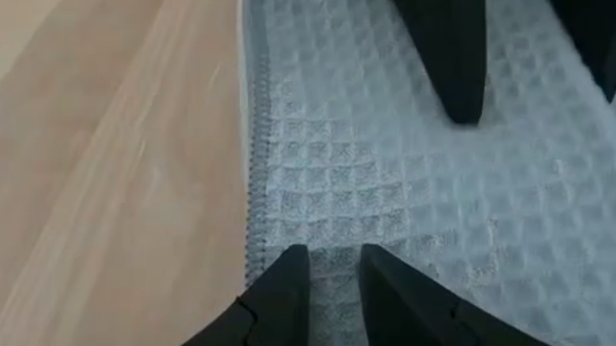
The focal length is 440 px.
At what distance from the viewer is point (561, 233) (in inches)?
4.57

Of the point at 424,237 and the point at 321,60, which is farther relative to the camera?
the point at 321,60

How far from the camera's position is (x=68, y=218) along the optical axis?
0.430 ft

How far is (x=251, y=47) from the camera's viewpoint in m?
0.160

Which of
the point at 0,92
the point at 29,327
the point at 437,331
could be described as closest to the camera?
the point at 437,331

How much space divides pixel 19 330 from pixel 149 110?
0.260 feet

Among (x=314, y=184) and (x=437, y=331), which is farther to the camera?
(x=314, y=184)

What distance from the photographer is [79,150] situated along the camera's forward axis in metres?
0.145

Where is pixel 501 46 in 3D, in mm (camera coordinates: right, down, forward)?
(64, -42, 148)

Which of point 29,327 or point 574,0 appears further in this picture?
point 574,0

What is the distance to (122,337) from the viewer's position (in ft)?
0.366

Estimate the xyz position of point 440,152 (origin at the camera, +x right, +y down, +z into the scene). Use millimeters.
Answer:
(39, -6, 130)

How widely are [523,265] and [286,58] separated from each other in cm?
9.9

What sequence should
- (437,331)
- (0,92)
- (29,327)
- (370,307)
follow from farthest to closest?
(0,92)
(29,327)
(370,307)
(437,331)

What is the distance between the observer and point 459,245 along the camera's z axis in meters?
0.115

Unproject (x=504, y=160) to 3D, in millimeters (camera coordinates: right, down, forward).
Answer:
(56, -4, 127)

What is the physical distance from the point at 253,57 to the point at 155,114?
0.132ft

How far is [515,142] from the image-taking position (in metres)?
0.130

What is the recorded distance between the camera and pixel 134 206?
0.133 metres

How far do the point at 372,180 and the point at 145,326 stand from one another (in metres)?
0.074

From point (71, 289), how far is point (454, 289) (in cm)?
10.3

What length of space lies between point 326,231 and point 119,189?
6.8 centimetres

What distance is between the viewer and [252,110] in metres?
0.144
